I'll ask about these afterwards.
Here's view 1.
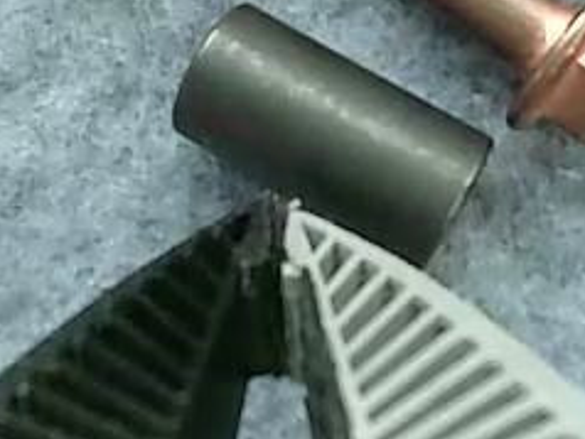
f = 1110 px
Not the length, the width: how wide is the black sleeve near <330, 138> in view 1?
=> 17 millimetres
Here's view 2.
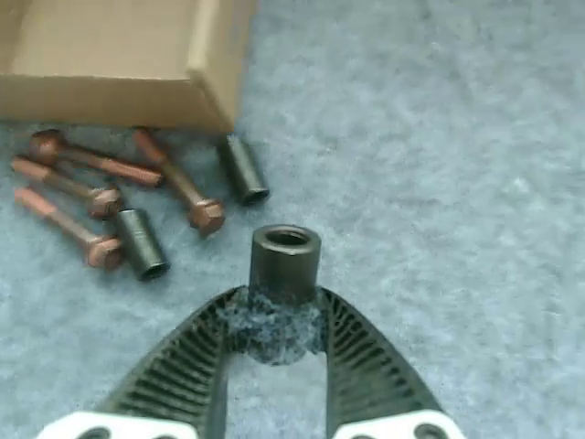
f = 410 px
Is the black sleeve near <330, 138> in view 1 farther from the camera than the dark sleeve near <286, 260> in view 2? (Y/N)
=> Y
